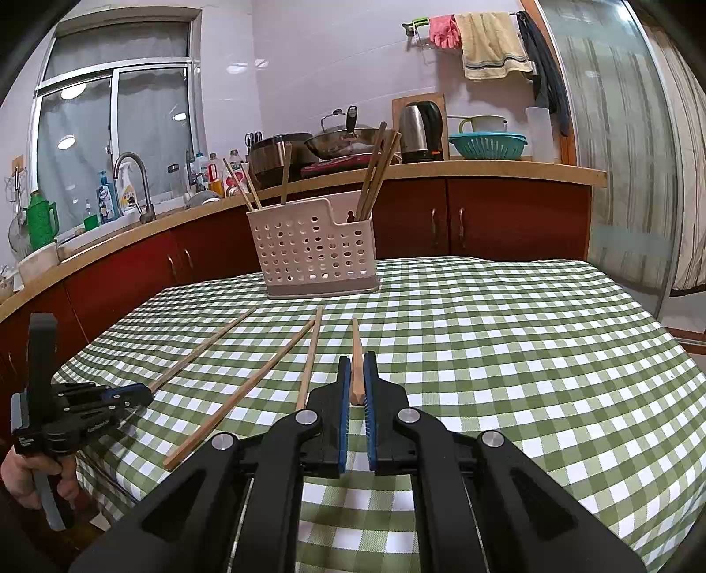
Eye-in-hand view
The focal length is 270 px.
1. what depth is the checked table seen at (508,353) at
22.7cm
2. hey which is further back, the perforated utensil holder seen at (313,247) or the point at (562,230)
the point at (562,230)
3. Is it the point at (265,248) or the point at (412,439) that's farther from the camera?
the point at (265,248)
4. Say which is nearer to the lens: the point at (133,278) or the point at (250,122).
the point at (133,278)
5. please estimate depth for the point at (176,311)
44.6cm
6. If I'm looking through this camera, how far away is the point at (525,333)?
24.8cm
